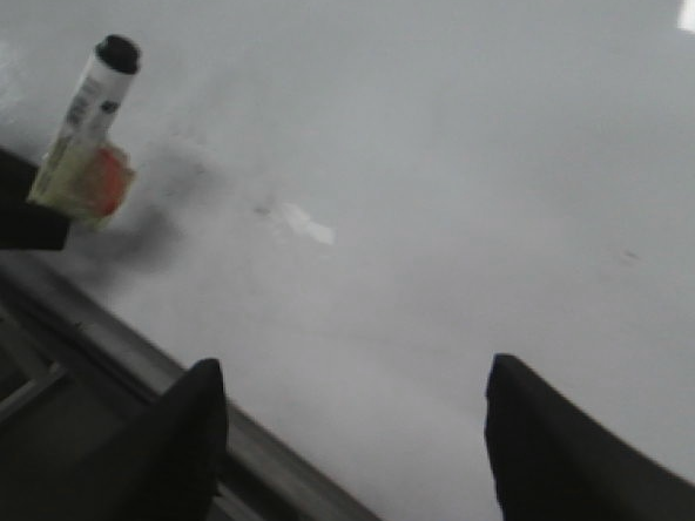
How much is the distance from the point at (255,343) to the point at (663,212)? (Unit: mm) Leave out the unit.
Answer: 175
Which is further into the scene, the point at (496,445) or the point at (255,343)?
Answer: point at (255,343)
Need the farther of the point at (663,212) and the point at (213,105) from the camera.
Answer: point at (213,105)
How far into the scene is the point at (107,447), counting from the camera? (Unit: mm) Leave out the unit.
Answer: 83
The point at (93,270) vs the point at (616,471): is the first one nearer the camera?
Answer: No.
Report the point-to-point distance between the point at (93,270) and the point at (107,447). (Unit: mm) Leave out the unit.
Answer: 255
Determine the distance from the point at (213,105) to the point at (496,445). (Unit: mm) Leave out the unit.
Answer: 222
